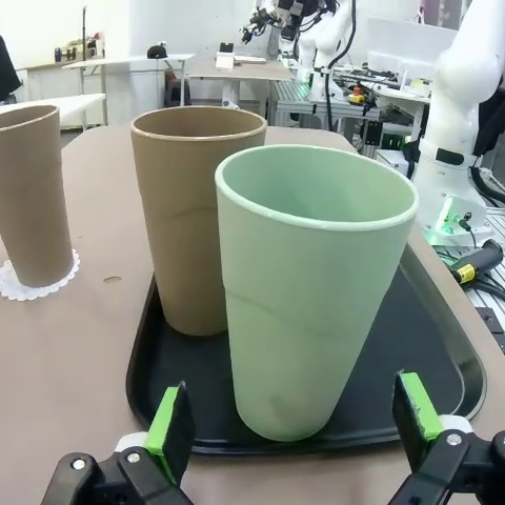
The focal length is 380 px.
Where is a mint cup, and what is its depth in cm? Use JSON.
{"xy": [314, 285], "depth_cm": 13.7}
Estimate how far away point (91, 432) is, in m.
0.20
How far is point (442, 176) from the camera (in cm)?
72.2
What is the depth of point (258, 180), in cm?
18.5
